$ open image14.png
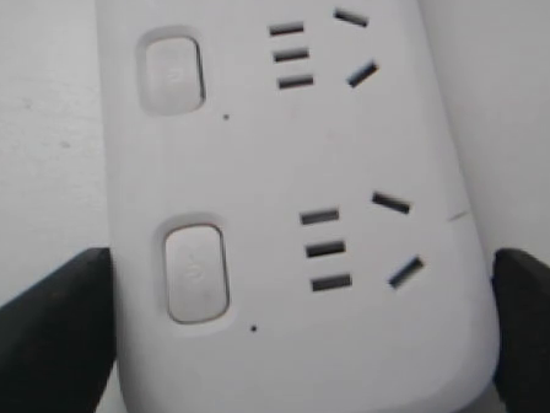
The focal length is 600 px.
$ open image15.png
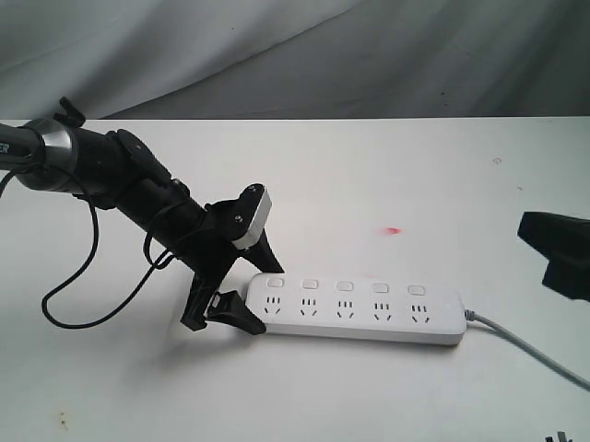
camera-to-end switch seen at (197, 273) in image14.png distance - 111 mm.
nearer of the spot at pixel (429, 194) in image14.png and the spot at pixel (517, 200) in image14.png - The spot at pixel (429, 194) in image14.png.
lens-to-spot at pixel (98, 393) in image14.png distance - 116 mm.
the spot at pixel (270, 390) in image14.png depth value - 107 mm.
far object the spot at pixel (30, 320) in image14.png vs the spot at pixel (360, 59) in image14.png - The spot at pixel (360, 59) in image14.png.
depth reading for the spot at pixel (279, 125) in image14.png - 117 mm.
